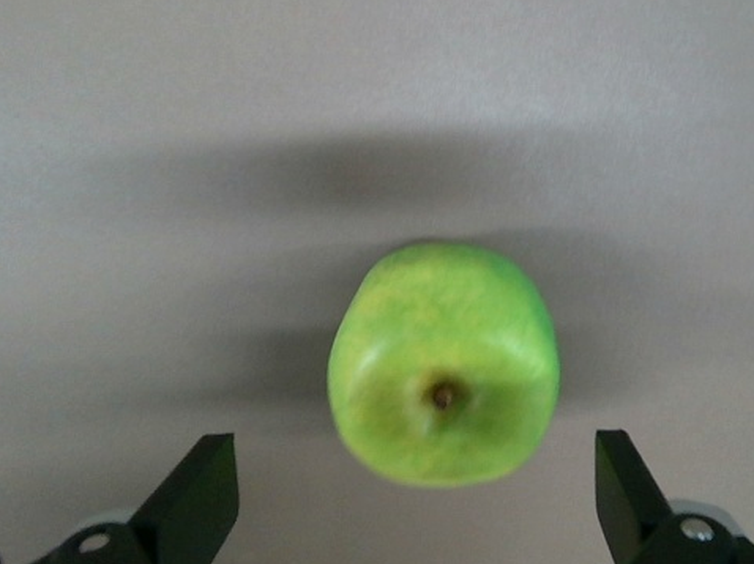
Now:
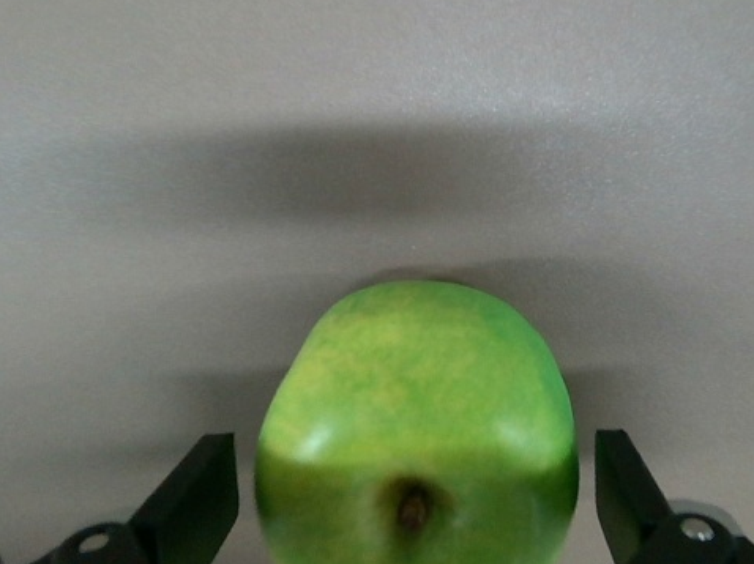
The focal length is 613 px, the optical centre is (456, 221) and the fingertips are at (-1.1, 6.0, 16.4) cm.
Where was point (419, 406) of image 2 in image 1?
[447, 320]
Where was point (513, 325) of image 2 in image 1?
[510, 270]
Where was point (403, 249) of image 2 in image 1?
[424, 223]
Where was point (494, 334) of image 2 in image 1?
[497, 275]
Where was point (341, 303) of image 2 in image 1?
[385, 259]
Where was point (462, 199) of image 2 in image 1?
[470, 185]
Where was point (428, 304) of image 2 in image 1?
[450, 256]
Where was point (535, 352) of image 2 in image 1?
[527, 288]
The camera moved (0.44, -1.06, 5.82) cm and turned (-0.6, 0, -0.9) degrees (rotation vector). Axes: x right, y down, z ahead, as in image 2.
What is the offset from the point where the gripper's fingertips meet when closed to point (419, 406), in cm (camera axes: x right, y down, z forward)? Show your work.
In image 1: (447, 320)
Lens distortion: small
Corrected for the turn = (447, 320) rotated by (0.6, 0, 0.9) degrees = (446, 313)
Disparity in y = 313 - 406 = -93 px
Pixels from centre = 313 - 221 = 92 px
Depth = (focal length * move down - pixels from centre * move ahead) / disparity = (613 * (-1.06) - 92 * 5.82) / (-93) = (-649.78 - 535.44) / (-93) = -1185.22 / (-93) = 12.7 cm
Right of the camera = (x - centre x) * depth / focal length = (419 - 456) * 12.7 / 613 = -0.8 cm
Down from the camera = (y - centre y) * depth / focal length = (406 - 221) * 12.7 / 613 = 3.8 cm
From the fingertips = (right, down, depth) - fingertips = (-0.8, 3.8, 12.7) - (-1.1, 6.0, 16.4) = (0.3, -2.2, -3.7) cm
Between the fingers? no
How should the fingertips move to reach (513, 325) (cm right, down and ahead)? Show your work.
In image 1: (510, 270)
Lens distortion: small
Corrected for the turn = (510, 270) rotated by (0.6, 0, 0.9) degrees = (509, 264)
Disparity in y = 264 - 325 = -61 px
Pixels from centre = 264 - 221 = 43 px
Depth = (focal length * move down - pixels from centre * move ahead) / disparity = (613 * (-1.06) - 43 * 5.82) / (-61) = (-649.78 - 250.26) / (-61) = -900.04 / (-61) = 14.8 cm
Right of the camera = (x - centre x) * depth / focal length = (513 - 456) * 14.8 / 613 = 1.4 cm
Down from the camera = (y - centre y) * depth / focal length = (325 - 221) * 14.8 / 613 = 2.5 cm
From the fingertips = (right, down, depth) - fingertips = (1.4, 2.5, 14.8) - (-1.1, 6.0, 16.4) = (2.5, -3.5, -1.6) cm
Between the fingers? no
